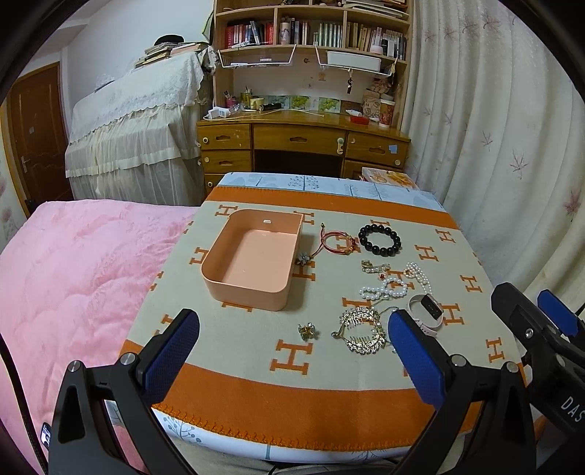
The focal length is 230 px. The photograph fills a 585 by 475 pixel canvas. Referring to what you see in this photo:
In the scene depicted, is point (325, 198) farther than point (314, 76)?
No

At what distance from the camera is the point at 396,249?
0.400 metres

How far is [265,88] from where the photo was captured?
1.321 metres

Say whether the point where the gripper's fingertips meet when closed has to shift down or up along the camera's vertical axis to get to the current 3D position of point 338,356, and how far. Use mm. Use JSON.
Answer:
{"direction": "down", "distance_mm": 103}

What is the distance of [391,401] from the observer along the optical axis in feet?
0.679

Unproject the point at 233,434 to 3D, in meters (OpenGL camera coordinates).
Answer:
(-0.064, -0.205, -0.178)

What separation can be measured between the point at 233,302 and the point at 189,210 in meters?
0.531

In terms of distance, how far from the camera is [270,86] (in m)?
1.311

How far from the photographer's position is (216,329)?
0.282 meters

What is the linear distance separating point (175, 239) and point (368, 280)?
0.538 metres

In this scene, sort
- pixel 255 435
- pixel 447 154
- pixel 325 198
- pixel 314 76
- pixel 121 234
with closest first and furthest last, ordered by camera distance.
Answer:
pixel 255 435
pixel 325 198
pixel 121 234
pixel 447 154
pixel 314 76

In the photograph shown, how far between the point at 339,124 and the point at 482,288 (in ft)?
3.339

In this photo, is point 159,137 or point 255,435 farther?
point 159,137

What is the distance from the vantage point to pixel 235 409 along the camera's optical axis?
20.4 centimetres

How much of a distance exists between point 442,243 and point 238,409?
50.5 centimetres

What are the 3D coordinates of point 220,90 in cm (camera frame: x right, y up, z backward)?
(-46.6, 104.7, -116.8)

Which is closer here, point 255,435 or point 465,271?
point 255,435

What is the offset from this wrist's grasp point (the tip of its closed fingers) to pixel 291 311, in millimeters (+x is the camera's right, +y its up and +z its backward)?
(2, -55, -180)

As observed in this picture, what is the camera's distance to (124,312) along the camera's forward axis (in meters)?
0.416

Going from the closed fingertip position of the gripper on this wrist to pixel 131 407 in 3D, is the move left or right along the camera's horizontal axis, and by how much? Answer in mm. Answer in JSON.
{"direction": "left", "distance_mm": 47}

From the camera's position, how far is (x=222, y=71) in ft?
3.600

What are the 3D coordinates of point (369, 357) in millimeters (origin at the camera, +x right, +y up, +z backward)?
(102, -143, -255)

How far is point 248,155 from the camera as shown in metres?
1.174

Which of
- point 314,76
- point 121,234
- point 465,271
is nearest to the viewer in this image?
point 465,271

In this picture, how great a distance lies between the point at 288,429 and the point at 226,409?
74mm

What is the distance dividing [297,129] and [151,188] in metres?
1.014

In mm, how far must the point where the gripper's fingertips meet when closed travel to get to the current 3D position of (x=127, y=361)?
94
